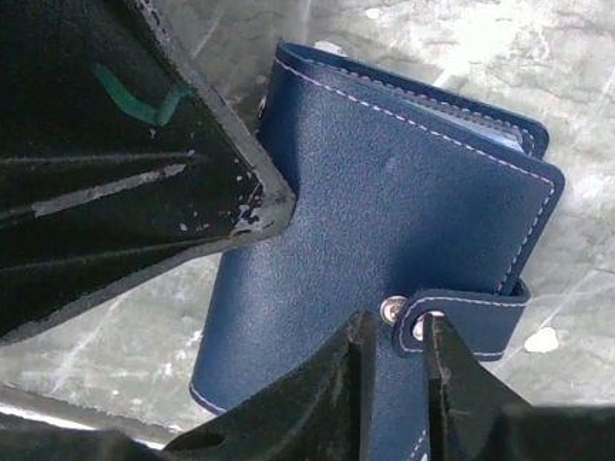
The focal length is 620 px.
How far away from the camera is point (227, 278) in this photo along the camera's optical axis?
174mm

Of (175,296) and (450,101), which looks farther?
(175,296)

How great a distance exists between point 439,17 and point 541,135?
0.132 ft

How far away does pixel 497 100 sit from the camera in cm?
15.9

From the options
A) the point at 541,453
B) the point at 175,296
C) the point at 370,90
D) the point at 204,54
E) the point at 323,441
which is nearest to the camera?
the point at 541,453

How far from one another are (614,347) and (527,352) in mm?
28

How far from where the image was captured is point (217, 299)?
0.585 feet

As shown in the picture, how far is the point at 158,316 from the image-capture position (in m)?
0.201

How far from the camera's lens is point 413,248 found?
0.158m

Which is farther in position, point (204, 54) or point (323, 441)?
point (204, 54)

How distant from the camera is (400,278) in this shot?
0.162 m

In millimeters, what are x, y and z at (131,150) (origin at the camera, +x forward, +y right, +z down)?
(118, -30, -14)

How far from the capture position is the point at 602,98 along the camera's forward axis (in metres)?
0.154

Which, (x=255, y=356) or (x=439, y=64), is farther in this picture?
(x=255, y=356)

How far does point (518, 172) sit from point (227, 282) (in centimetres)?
8.3

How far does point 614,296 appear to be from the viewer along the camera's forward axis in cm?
17.4

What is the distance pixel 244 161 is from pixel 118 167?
0.028 meters

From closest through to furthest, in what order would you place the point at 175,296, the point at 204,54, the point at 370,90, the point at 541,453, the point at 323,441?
the point at 541,453, the point at 323,441, the point at 370,90, the point at 204,54, the point at 175,296

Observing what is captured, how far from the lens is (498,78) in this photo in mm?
157

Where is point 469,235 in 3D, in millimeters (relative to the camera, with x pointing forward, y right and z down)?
(154, 41, 1)

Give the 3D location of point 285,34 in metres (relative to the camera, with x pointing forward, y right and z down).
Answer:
(0.162, -0.005, -0.050)

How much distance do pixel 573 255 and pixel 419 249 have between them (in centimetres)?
5.1

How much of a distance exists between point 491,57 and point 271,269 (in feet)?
0.262
